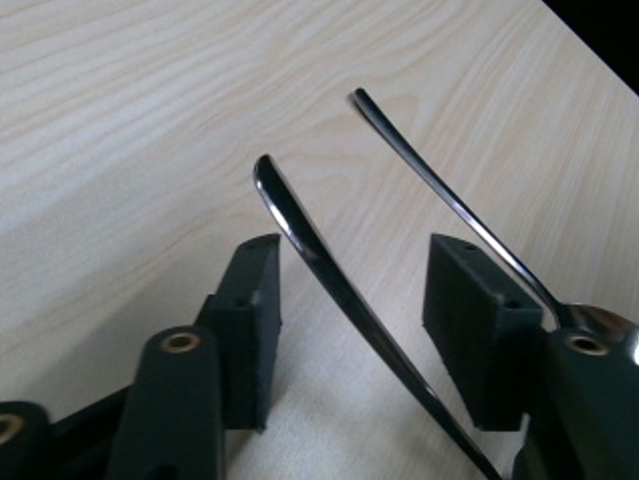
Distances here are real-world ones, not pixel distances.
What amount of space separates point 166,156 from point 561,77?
0.278 m

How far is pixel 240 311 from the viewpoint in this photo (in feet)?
0.229

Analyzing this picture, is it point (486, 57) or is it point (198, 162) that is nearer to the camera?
point (198, 162)

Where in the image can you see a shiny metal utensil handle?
[293, 216]

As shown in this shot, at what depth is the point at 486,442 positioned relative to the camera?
0.154m

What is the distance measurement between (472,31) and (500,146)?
0.295 feet

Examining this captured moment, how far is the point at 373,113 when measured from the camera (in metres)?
0.199

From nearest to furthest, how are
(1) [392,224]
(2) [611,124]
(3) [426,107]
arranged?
1. (1) [392,224]
2. (3) [426,107]
3. (2) [611,124]

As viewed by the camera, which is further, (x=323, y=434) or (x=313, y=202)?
(x=313, y=202)

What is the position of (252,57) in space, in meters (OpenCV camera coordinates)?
(-0.028, -0.076, 0.182)

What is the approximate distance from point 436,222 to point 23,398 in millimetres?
155

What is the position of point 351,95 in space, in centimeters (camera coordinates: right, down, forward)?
(1.5, -6.6, 19.9)

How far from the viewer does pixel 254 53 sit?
0.184m

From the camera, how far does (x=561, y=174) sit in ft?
0.815

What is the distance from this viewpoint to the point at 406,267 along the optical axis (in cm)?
17.2

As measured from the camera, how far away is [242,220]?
14.9 cm

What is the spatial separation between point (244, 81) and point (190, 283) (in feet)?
0.290

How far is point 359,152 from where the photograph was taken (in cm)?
18.7
